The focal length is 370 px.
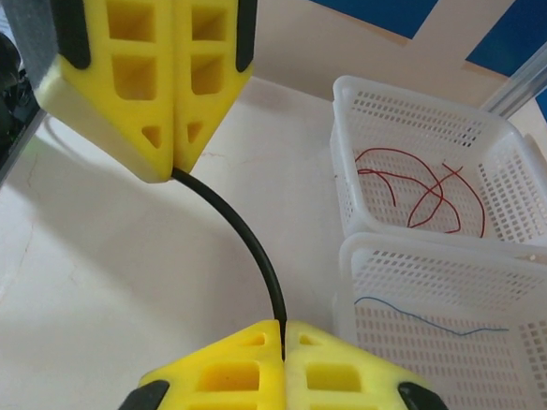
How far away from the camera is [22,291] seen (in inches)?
14.18

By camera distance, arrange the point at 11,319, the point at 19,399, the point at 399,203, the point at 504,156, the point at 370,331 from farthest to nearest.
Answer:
the point at 504,156 > the point at 399,203 > the point at 370,331 > the point at 11,319 > the point at 19,399

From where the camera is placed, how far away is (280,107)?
620mm

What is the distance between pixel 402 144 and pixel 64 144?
51.4 centimetres

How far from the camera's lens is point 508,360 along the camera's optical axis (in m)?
0.48

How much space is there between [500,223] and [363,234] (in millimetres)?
340

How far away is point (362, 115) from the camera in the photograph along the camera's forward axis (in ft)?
1.91

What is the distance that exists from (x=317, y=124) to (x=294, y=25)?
0.558 ft

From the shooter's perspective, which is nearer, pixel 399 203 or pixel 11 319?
pixel 11 319

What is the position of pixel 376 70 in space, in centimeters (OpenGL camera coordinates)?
(18.9, 24.7, -67.5)

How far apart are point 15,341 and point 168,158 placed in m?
0.34

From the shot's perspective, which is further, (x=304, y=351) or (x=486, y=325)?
(x=486, y=325)

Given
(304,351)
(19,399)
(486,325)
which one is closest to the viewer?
(304,351)

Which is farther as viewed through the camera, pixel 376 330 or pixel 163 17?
pixel 376 330

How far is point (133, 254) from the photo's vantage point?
413 millimetres

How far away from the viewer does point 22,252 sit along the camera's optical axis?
0.38 m

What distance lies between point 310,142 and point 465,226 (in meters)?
0.29

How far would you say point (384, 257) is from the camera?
414 millimetres

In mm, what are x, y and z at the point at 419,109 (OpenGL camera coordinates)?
(233, 153, -584)

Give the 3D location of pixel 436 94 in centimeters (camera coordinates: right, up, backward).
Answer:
(31.4, 21.4, -70.5)

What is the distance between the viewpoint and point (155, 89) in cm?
9.1

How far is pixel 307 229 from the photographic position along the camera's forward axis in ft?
1.65

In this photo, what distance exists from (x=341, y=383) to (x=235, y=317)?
35.2cm
